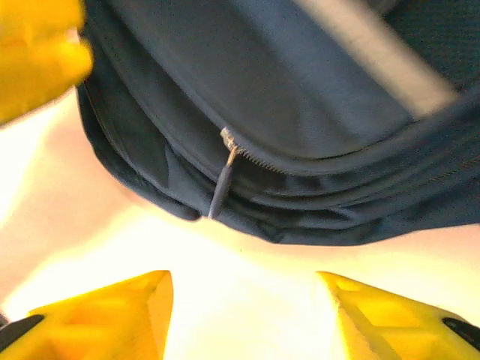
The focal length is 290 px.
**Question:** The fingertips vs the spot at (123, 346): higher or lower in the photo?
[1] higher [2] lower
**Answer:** [1] higher

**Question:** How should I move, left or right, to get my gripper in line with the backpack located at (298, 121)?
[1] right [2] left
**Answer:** [1] right

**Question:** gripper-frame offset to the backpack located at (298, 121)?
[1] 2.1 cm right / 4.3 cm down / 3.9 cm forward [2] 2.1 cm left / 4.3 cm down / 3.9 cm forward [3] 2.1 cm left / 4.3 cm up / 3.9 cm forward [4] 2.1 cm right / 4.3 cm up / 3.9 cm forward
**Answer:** [4] 2.1 cm right / 4.3 cm up / 3.9 cm forward

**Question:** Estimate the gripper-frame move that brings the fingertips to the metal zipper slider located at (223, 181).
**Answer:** 0.9 cm left / 1.1 cm up / 5.2 cm forward

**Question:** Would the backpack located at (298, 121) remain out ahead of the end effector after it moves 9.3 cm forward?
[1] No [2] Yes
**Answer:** [1] No

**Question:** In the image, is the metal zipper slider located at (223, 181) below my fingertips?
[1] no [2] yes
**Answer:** [1] no

